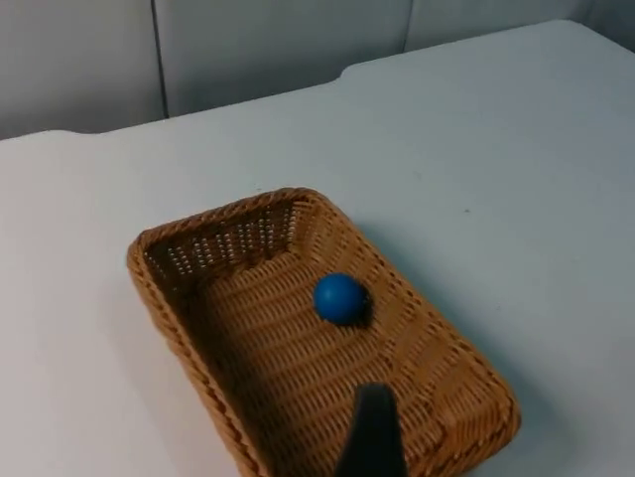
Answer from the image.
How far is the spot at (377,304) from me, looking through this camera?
53.0cm
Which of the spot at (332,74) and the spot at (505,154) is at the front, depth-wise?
the spot at (505,154)
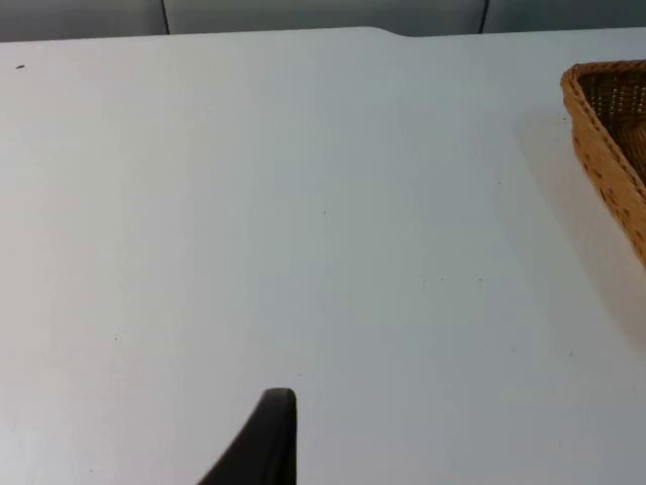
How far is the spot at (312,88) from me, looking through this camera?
67.9cm
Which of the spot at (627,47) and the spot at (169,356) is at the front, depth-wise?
the spot at (169,356)
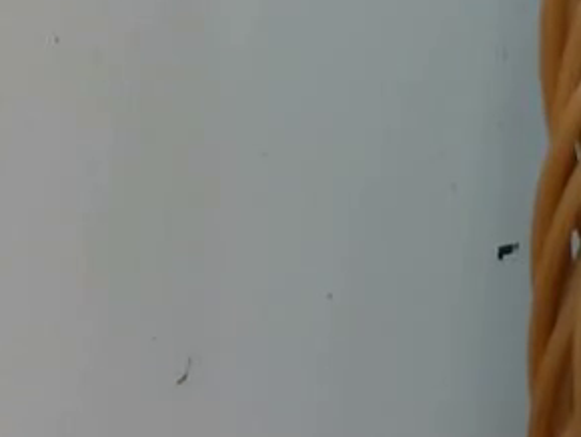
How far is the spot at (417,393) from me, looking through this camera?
29.6cm
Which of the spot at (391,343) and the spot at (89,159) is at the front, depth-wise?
the spot at (89,159)
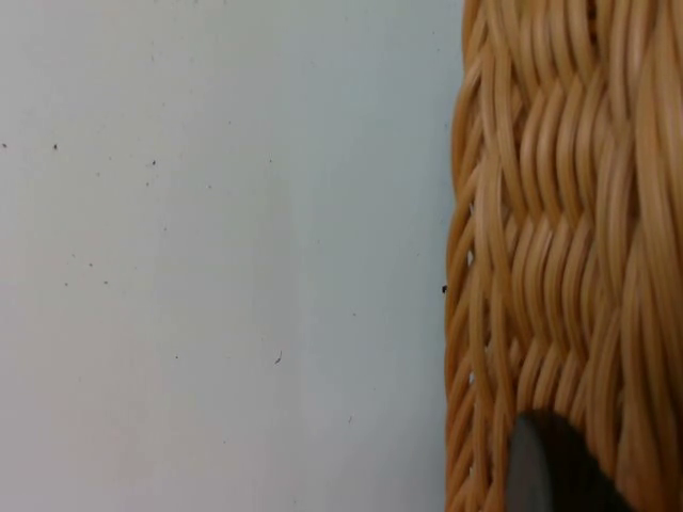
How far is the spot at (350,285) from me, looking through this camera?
28.6cm
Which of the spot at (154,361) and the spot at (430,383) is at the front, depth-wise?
the spot at (154,361)
